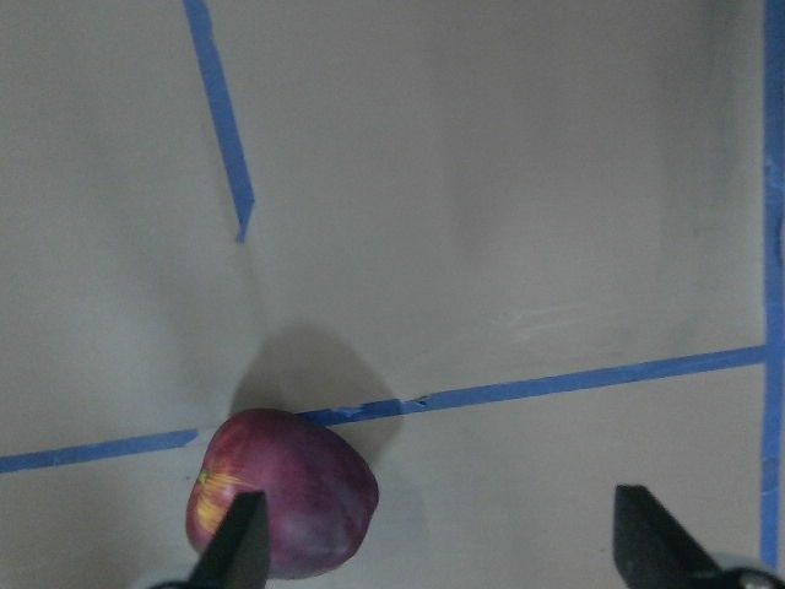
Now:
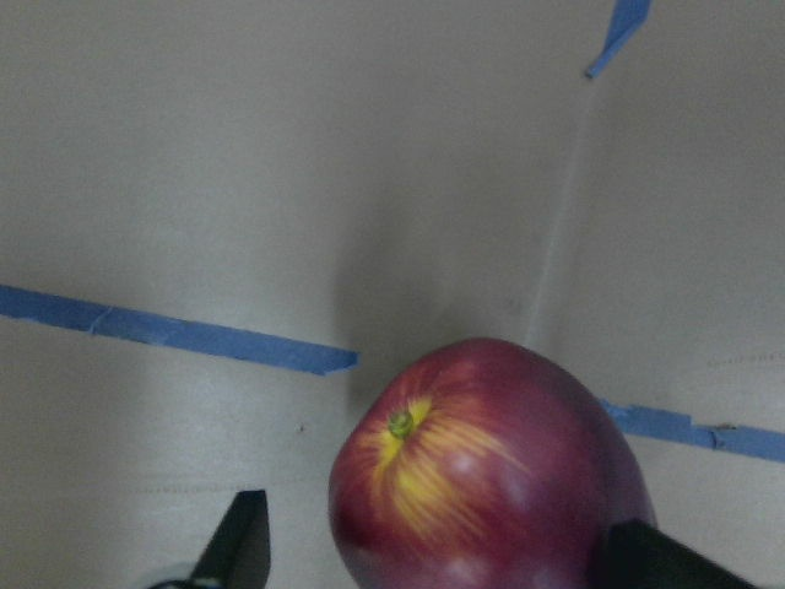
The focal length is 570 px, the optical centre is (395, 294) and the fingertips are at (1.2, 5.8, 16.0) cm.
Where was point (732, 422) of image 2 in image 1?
[427, 393]
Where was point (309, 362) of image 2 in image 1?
[174, 442]
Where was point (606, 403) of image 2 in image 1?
[345, 408]
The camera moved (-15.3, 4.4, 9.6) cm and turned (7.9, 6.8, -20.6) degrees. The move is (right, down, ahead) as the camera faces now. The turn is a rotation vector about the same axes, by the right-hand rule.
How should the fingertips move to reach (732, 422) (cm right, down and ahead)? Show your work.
In image 1: (427, 393)
Lens distortion: small
With the camera's turn undone = (427, 393) rotated by (-7.9, -6.8, 20.6) degrees = (308, 468)
Shift in x = 308 - 732 = -424 px
Pixels from centre = 308 - 395 = -87 px
Depth = (focal length * move right - pixels from centre * move ahead) / shift = (570 * (-15.3) - (-87) * 9.6) / (-424) = (-8721 - (-835.2)) / (-424) = -7885.8 / (-424) = 18.6 cm
Right of the camera = (x - centre x) * depth / focal length = (732 - 395) * 18.6 / 570 = 11.0 cm
Down from the camera = (y - centre y) * depth / focal length = (422 - 294) * 18.6 / 570 = 4.2 cm
Offset = (right, down, depth) - fingertips = (11.0, 4.2, 18.6) - (1.2, 5.8, 16.0) = (9.8, -1.6, 2.6) cm
Between the fingers? no
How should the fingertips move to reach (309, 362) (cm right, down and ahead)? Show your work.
In image 1: (174, 442)
Lens distortion: small
With the camera's turn undone = (174, 442) rotated by (-7.9, -6.8, 20.6) degrees = (25, 429)
Shift in x = 25 - 309 = -284 px
Pixels from centre = 25 - 395 = -370 px
Depth = (focal length * move right - pixels from centre * move ahead) / shift = (570 * (-15.3) - (-370) * 9.6) / (-284) = (-8721 - (-3552)) / (-284) = -5169 / (-284) = 18.2 cm
Right of the camera = (x - centre x) * depth / focal length = (309 - 395) * 18.2 / 570 = -2.7 cm
Down from the camera = (y - centre y) * depth / focal length = (362 - 294) * 18.2 / 570 = 2.2 cm
Offset = (right, down, depth) - fingertips = (-2.7, 2.2, 18.2) - (1.2, 5.8, 16.0) = (-3.9, -3.6, 2.2) cm
Between the fingers? no
